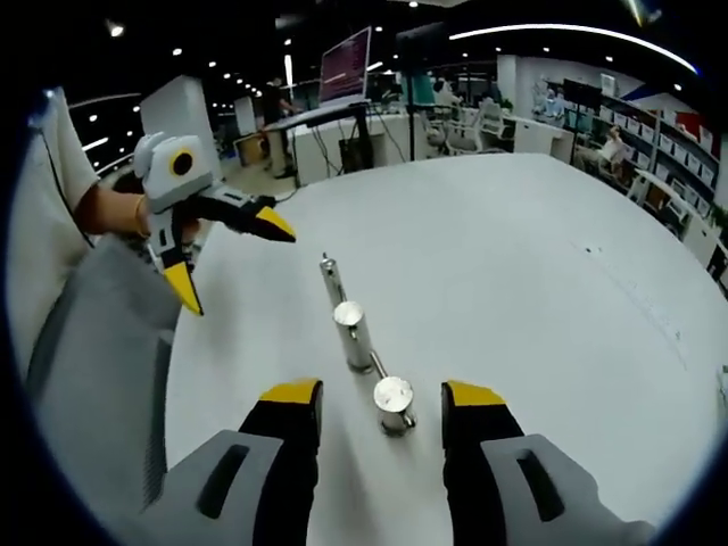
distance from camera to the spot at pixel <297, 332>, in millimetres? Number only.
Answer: 221
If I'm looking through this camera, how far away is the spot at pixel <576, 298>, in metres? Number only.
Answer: 0.207
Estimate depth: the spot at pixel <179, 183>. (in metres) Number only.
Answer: 0.164
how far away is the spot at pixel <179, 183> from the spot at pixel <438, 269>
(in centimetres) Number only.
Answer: 29.7
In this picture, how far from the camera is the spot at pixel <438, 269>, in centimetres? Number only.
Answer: 26.9
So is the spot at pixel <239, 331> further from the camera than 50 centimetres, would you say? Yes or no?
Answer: no
